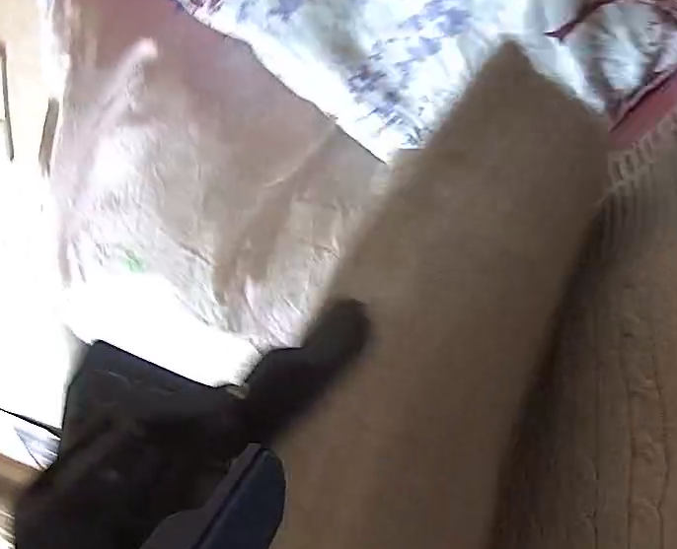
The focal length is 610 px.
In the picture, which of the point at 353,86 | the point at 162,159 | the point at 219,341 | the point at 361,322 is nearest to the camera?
the point at 361,322

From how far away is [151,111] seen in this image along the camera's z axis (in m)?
0.362

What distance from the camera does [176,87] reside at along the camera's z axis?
347 mm

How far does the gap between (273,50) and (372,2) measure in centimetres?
6.2

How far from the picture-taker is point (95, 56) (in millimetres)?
352

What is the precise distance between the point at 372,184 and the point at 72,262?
30.7 centimetres

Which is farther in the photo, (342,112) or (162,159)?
(162,159)

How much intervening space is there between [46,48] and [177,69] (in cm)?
12.3

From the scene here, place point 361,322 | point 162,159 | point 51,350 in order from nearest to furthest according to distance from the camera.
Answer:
point 361,322 → point 162,159 → point 51,350

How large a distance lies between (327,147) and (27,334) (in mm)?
904

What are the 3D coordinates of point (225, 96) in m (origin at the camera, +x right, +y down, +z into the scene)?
(-0.070, -0.103, 0.346)

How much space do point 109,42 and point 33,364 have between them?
2.886ft

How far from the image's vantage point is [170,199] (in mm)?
395

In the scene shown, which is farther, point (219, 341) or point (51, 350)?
point (51, 350)

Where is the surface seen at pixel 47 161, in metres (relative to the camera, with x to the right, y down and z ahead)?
(-0.231, -0.085, 0.430)

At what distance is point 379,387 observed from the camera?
6.29 inches

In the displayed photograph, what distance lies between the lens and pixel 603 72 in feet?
0.711

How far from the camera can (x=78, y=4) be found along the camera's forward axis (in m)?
0.338

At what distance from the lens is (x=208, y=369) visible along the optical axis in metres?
0.524

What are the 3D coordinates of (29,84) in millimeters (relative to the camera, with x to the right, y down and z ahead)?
(-320, -183, 532)

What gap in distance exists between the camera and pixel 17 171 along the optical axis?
66.0cm

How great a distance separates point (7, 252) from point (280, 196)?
67.1 cm

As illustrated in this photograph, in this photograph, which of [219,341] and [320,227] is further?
[219,341]
